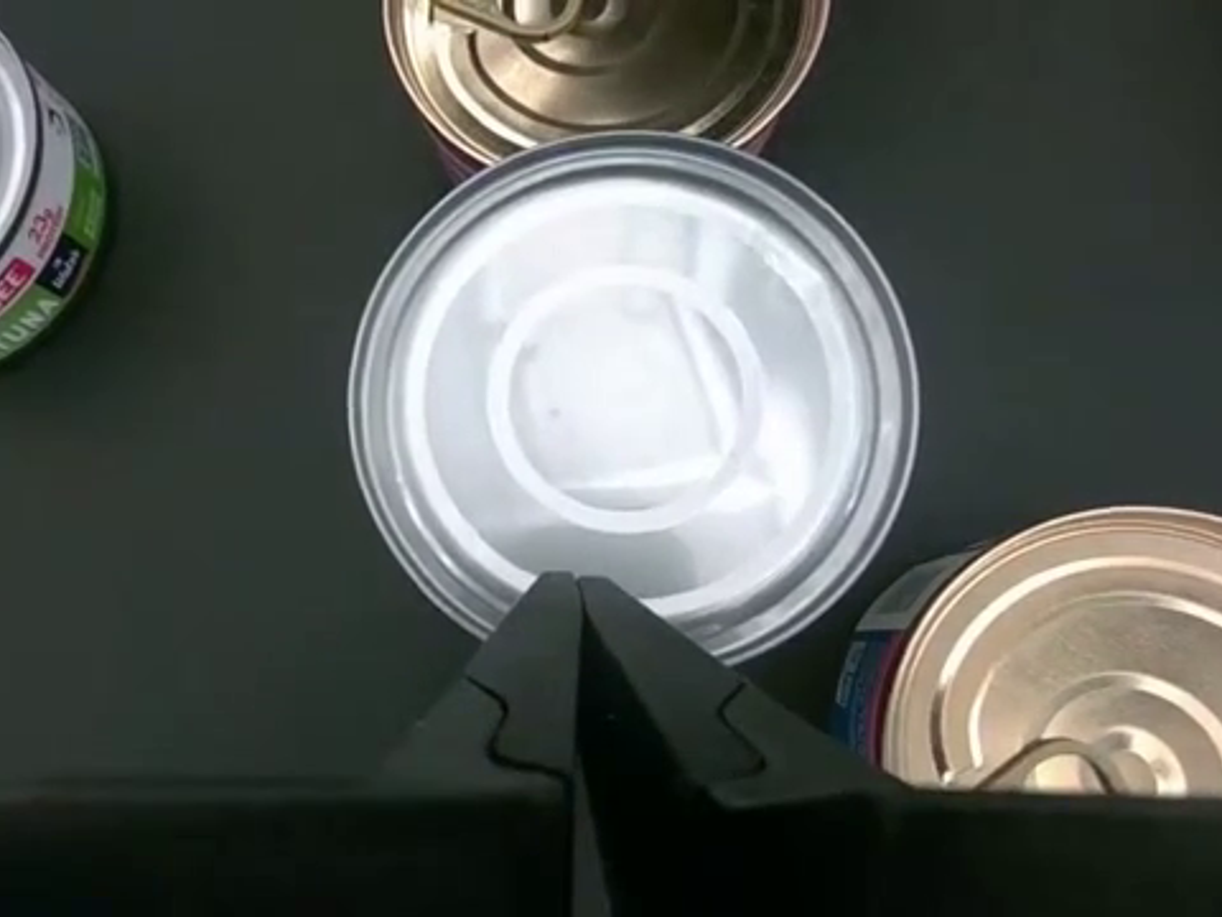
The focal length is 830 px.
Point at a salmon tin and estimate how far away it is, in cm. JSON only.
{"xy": [530, 72], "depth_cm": 16.1}
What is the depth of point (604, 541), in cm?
11.5
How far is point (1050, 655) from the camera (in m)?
0.134
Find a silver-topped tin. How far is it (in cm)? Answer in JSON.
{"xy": [637, 378], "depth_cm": 11.6}
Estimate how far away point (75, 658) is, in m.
0.193
